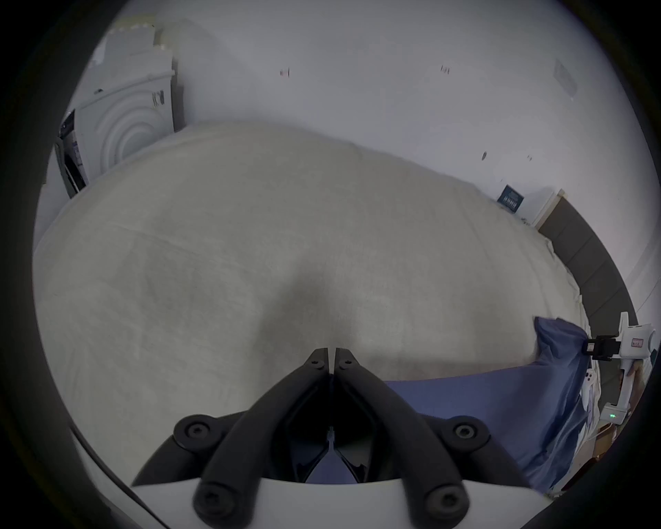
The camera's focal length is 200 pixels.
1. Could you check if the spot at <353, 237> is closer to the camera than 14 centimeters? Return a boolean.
False
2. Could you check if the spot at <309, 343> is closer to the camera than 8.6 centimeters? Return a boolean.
False
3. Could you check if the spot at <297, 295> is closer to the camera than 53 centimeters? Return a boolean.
True
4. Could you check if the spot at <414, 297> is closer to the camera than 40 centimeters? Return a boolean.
True
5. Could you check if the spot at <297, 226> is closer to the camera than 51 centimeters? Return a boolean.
True
